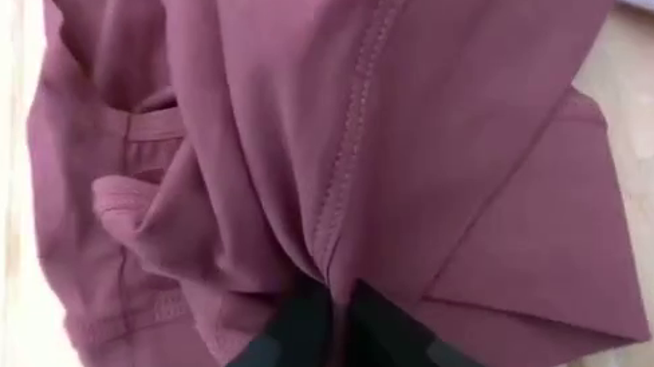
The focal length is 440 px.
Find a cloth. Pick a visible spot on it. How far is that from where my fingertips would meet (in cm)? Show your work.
Where the fingertips would meet: at (336, 295), depth ≈ 10.9 cm
Cloth: at (333, 129), depth ≈ 9.8 cm
Forward = object depth - fingertip depth = 9.8 - 10.9 = -1.1 cm
Right of the fingertips ≈ -0.2 cm
Down from the fingertips ≈ -3.9 cm
Total distance = √(forward² + right² + down²) = √((-1.1)² + (-0.2)² + (-3.9)²) = 4.1 cm
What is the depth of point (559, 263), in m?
0.101
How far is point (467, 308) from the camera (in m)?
0.105
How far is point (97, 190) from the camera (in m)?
0.126
